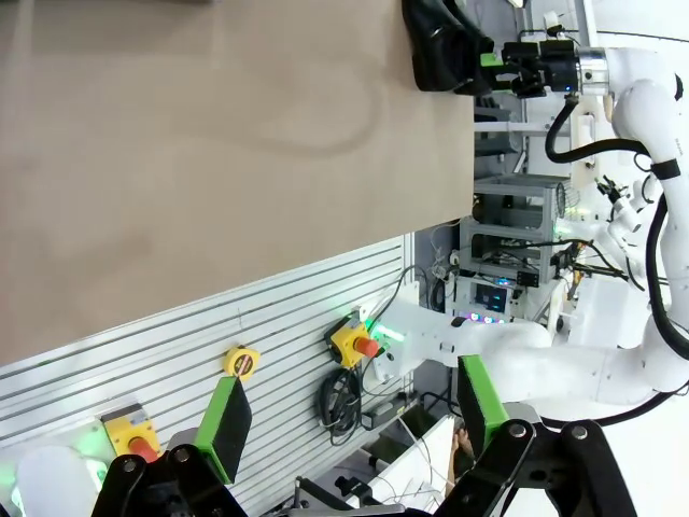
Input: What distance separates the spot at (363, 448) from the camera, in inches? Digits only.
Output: 40.8
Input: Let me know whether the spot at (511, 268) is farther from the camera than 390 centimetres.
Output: no
